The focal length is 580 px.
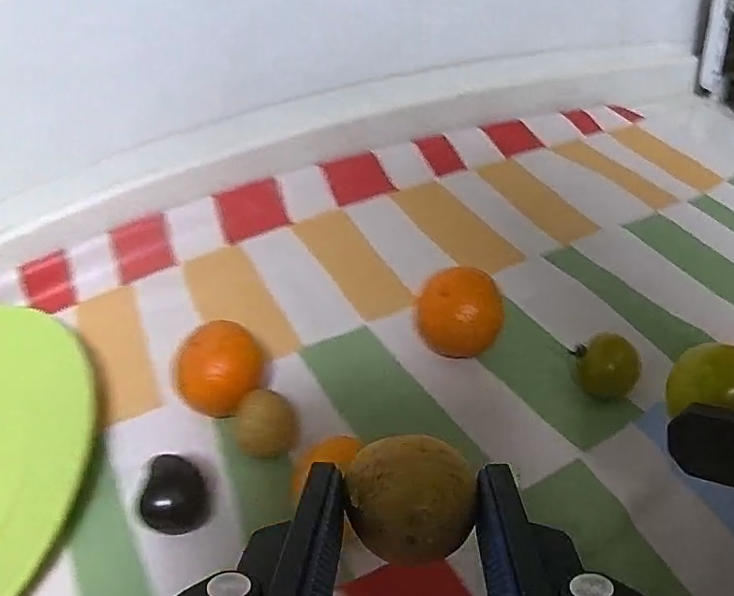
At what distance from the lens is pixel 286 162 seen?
37.2cm

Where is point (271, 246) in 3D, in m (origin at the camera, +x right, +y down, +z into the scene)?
(-0.057, -0.031, 0.340)

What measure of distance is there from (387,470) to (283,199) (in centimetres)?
28.3

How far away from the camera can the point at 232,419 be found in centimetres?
24.0

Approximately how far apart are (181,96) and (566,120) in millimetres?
307

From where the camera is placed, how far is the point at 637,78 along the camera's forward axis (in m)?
0.488

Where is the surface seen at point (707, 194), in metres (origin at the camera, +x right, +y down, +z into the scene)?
(0.249, -0.080, 0.367)

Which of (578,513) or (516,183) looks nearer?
(578,513)

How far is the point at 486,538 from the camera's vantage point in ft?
0.330

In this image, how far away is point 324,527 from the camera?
97 millimetres

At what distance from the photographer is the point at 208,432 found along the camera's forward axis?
235 mm

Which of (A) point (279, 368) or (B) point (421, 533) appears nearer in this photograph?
(B) point (421, 533)

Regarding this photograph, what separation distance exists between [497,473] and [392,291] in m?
0.194

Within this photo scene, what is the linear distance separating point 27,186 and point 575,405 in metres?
0.329

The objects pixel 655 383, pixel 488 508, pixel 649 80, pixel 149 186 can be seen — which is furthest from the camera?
pixel 649 80

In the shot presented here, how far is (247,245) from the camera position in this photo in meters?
0.344

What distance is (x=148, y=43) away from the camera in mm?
300

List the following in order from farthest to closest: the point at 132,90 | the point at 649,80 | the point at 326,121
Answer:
the point at 649,80
the point at 326,121
the point at 132,90

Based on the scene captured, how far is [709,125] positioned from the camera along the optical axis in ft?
1.548

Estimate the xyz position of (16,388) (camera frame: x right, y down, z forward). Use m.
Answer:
(-0.177, 0.042, 0.249)

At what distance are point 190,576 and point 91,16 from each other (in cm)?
29.0

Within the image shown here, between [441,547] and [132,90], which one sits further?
[132,90]

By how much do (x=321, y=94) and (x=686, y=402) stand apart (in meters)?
0.319
